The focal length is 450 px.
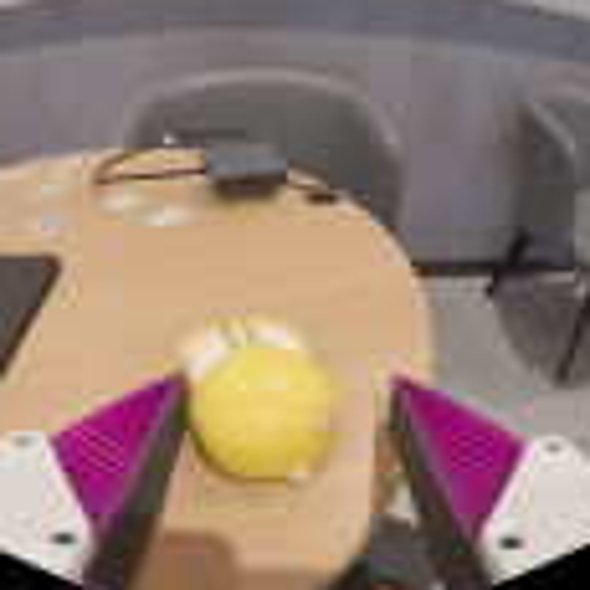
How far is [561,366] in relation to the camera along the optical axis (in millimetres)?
1236

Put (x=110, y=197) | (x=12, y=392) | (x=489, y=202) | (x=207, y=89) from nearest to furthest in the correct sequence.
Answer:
(x=12, y=392) < (x=110, y=197) < (x=207, y=89) < (x=489, y=202)

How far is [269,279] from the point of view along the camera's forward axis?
11.82 inches

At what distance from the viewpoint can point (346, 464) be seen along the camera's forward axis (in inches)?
7.39

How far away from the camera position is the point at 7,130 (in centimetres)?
132.1

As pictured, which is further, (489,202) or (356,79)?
(489,202)

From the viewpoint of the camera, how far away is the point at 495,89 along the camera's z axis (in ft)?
4.17

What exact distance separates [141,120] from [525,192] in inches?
44.59

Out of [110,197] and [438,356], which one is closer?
[110,197]

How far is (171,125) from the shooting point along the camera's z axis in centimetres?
97.5

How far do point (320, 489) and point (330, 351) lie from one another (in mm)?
88

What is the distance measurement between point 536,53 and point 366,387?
1.48 metres

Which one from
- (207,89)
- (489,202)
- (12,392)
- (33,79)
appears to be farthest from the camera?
(489,202)

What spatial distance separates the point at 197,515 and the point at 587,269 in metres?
1.19

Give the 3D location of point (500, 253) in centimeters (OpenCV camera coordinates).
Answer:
(84.4, -14.5, 170.9)

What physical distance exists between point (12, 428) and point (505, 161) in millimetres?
1642

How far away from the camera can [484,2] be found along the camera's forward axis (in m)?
1.08

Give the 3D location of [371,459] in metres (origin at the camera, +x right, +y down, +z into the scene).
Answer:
(0.034, 0.074, 0.190)

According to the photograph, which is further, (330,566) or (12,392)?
(12,392)

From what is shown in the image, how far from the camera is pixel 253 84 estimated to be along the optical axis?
104.3 centimetres

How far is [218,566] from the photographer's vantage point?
0.14 meters

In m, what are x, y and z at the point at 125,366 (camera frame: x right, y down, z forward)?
(-0.090, 0.041, 0.228)

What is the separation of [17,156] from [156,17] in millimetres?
758
